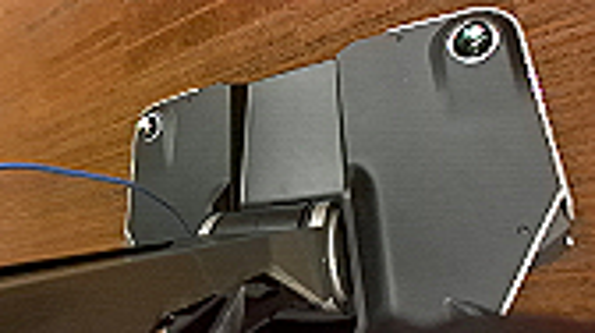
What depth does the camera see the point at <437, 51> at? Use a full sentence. The camera depth at the point at <437, 51> is 16.1 inches.
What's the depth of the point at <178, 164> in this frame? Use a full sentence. As far as I can tell, the point at <178, 164> is 21.9 inches from the camera.
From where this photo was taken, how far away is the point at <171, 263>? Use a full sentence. The picture puts the point at <171, 263> at a depth of 6.7 inches.
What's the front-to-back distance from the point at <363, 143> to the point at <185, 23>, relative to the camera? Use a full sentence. Seen from the camera, the point at <185, 23> lies further off than the point at <363, 143> by about 20.8 inches.
